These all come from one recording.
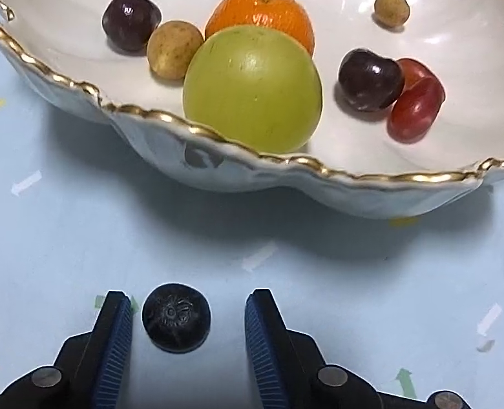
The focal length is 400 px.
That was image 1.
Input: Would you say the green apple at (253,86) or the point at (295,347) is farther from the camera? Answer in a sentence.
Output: The green apple at (253,86) is the farther one.
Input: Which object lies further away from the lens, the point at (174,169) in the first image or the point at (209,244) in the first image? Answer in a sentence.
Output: The point at (209,244) in the first image is the farther one.
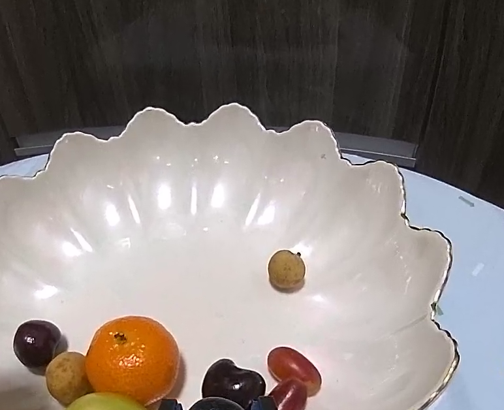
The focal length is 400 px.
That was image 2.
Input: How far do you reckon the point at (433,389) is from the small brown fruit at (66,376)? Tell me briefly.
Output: Looks like 6.7 inches.
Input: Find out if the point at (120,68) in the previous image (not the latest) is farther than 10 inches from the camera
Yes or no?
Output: no
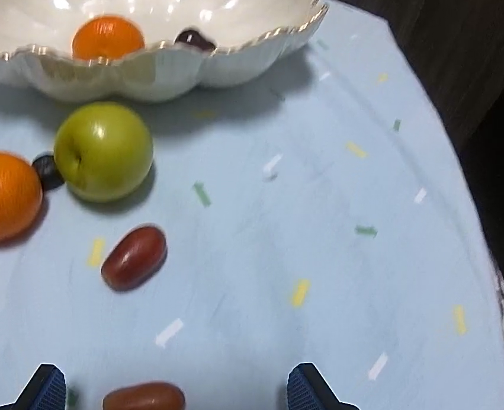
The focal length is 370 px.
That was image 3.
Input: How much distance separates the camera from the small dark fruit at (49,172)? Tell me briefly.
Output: Estimated at 6.6 inches.
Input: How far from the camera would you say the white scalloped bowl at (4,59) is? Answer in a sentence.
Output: The camera is 6.1 inches from the white scalloped bowl at (4,59).
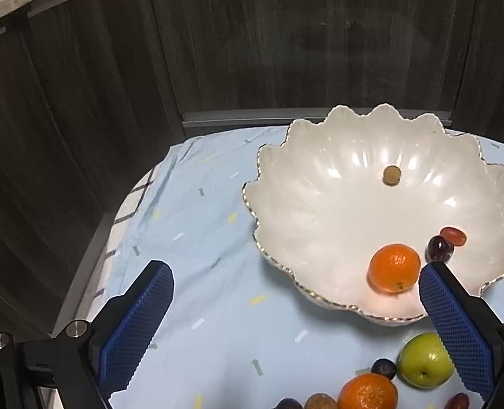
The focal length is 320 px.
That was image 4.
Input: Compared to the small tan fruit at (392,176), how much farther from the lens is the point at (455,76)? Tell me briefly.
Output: Just about 4.8 inches.
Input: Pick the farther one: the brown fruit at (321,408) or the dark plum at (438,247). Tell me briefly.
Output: The dark plum, I'd say.
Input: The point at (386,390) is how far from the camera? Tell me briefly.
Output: 7.4 inches, roughly.
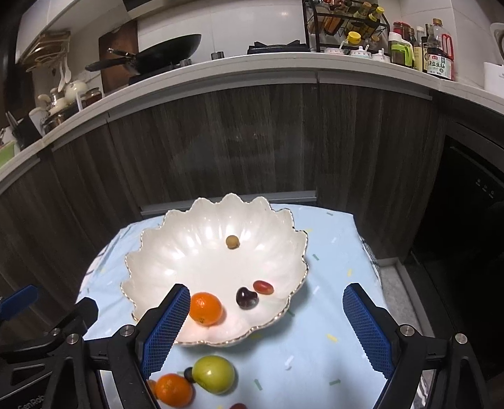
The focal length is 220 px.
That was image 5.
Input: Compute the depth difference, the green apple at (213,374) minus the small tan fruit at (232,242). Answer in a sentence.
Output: I'd say -8.2 inches.
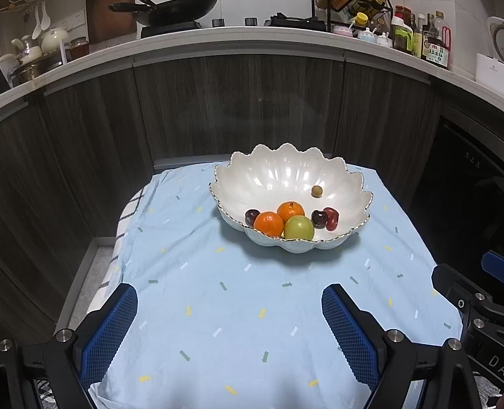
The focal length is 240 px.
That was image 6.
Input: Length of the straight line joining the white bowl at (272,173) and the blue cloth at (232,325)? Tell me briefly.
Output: Looks like 13.0 inches.
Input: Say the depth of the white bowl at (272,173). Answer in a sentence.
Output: The camera is 20.2 inches from the white bowl at (272,173).
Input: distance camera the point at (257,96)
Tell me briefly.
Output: Estimated at 24.7 inches.
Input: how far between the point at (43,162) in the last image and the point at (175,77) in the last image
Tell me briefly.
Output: Roughly 21.2 inches.
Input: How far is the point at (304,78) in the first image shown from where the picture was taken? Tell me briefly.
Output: 4.8 inches from the camera.
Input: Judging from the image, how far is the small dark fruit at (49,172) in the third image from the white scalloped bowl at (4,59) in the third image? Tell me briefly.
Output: roughly 2.8 inches
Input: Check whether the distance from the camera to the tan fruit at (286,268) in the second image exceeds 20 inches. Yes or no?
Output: no
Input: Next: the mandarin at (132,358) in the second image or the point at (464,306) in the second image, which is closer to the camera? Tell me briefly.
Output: the mandarin at (132,358) in the second image
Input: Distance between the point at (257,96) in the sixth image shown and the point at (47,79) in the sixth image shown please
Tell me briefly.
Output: 26.1 inches
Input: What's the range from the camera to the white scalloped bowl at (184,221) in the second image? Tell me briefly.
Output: Maybe 11.2 inches.
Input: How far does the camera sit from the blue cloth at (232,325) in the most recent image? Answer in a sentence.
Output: It's about 10.7 inches away.
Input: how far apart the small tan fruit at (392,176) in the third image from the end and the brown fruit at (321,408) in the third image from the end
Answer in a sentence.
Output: It's about 11.0 inches.
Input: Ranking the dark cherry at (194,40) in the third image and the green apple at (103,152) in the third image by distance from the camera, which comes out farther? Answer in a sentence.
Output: The more distant is the dark cherry.
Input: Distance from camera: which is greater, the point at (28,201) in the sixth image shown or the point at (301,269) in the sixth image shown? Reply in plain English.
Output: The point at (28,201) in the sixth image shown, by depth.
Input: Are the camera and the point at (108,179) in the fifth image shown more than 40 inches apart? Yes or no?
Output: no
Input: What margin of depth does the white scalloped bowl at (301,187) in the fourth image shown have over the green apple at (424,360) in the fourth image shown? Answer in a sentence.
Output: The white scalloped bowl at (301,187) in the fourth image shown is farther by 6.7 inches.
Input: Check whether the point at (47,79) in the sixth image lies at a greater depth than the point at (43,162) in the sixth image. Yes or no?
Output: no
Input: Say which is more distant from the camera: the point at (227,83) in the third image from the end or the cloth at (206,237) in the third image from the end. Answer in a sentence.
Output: I'd go with the point at (227,83) in the third image from the end.
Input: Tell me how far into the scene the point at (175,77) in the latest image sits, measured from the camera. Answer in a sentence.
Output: The camera is 22.4 inches from the point at (175,77) in the latest image.
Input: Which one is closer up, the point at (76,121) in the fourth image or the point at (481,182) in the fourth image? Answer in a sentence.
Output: The point at (481,182) in the fourth image is nearer the lens.
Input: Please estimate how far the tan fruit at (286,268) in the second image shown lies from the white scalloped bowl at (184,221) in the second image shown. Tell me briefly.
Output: Approximately 3.5 inches.
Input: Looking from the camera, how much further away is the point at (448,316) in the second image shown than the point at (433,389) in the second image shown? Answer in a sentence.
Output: My estimate is 3.8 inches.
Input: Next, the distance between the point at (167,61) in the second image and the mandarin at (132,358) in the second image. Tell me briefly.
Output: 15.5 inches
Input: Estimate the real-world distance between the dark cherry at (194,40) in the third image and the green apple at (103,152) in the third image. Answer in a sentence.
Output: I get 5.1 inches.
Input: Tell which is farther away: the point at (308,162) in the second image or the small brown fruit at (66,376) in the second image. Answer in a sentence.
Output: That would be the point at (308,162) in the second image.
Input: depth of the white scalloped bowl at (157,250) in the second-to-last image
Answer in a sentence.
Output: Its depth is about 14.0 inches.
